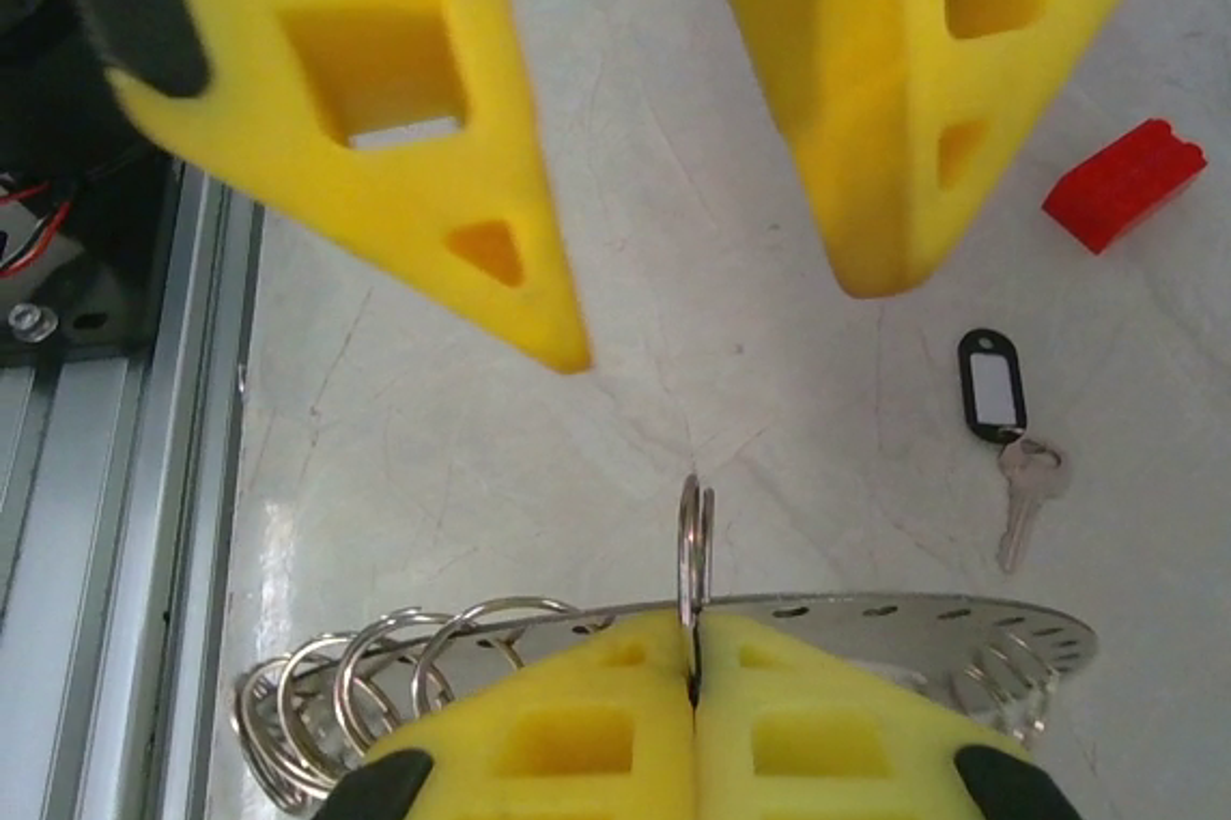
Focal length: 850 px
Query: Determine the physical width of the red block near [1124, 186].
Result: 3.2 cm
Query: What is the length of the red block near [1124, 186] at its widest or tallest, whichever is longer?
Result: 6.3 cm
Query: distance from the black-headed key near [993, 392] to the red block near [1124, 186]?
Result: 11.2 cm
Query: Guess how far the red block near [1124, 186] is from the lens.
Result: 34.5 cm
